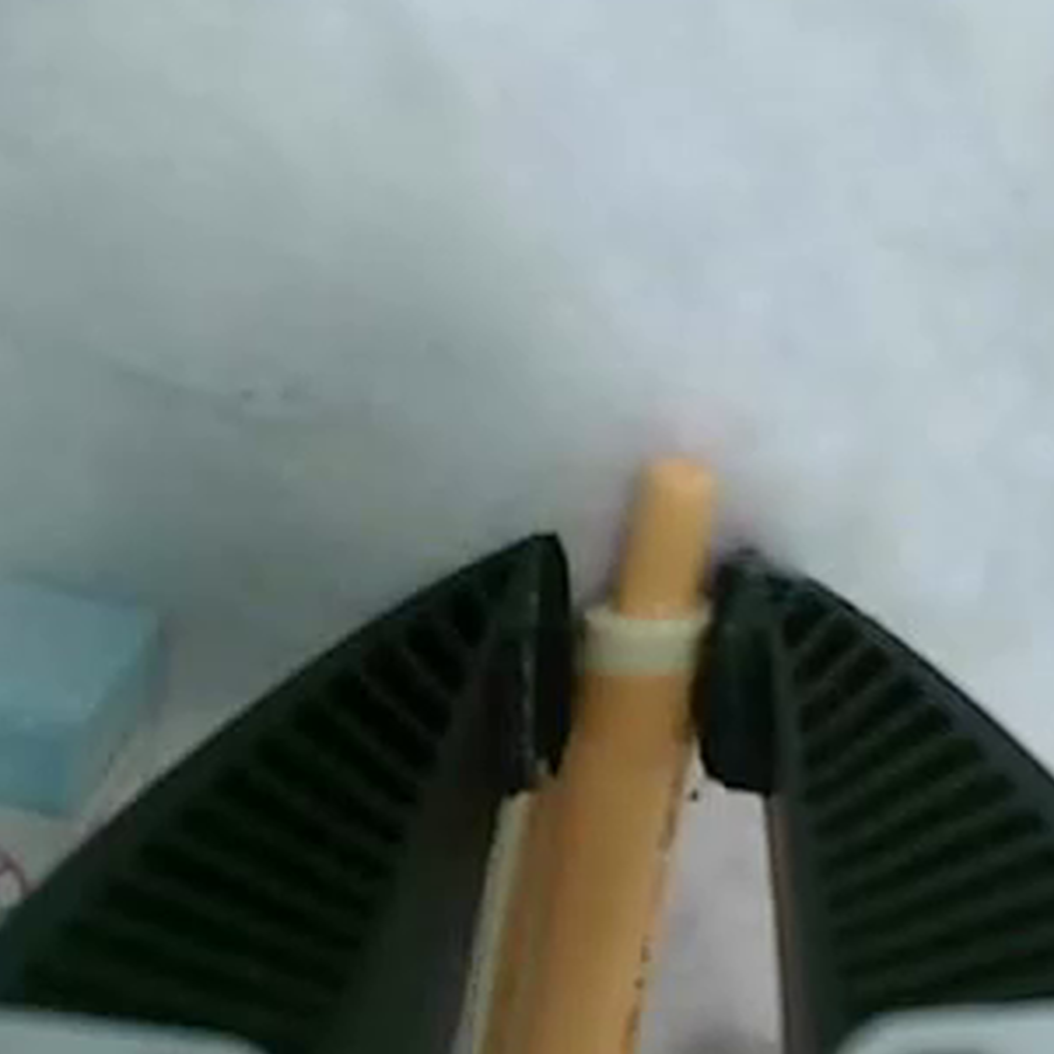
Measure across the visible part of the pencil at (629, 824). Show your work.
True size: about 1.0 cm
Edge pixels: (553, 811), (674, 833)
Size in pixels = sqrt((674 - 553)^2 + (833 - 811)^2) = 123 px
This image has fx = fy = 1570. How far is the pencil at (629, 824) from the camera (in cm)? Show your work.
Depth = focal length * true size / size in pixels = 1570 * 1.0 / 123 = 12.8 cm
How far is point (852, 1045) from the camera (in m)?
0.081
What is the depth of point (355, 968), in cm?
8.6
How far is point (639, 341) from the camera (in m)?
0.133
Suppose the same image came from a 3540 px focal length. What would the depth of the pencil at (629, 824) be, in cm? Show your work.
Depth = focal length * true size / size in pixels = 3540 * 1.0 / 123 = 28.8 cm
